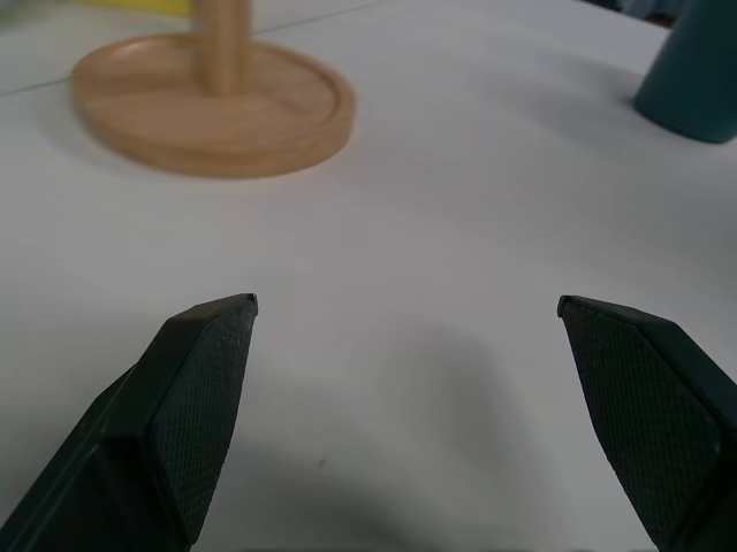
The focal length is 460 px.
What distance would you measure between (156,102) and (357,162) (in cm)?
9.8

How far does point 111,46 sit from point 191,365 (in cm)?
23.3

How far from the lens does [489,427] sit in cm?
11.8

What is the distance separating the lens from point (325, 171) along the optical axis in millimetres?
213

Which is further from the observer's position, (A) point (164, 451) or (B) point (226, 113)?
(B) point (226, 113)

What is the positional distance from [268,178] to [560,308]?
141 mm

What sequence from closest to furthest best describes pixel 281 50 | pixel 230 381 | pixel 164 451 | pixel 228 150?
pixel 164 451, pixel 230 381, pixel 228 150, pixel 281 50

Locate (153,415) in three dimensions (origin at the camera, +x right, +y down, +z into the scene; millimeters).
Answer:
(-28, 18, 59)

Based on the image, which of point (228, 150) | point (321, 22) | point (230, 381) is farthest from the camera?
point (321, 22)

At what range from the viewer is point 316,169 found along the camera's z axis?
0.21 m

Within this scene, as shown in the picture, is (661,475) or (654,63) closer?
(661,475)

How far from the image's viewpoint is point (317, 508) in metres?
0.10

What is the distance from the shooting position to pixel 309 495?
10.1 cm

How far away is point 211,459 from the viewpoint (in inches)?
2.91

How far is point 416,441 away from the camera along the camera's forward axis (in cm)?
11.5

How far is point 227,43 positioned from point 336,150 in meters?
0.07

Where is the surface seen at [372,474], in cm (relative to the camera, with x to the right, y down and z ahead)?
(0.1, 4.7, 10.8)

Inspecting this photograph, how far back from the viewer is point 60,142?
193 millimetres

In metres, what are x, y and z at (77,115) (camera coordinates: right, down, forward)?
(-0.136, -0.076, 0.209)

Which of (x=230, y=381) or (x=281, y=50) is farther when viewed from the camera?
(x=281, y=50)

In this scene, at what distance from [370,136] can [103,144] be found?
0.13 meters

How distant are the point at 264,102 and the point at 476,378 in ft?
0.58

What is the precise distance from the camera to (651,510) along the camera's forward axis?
7.0 centimetres
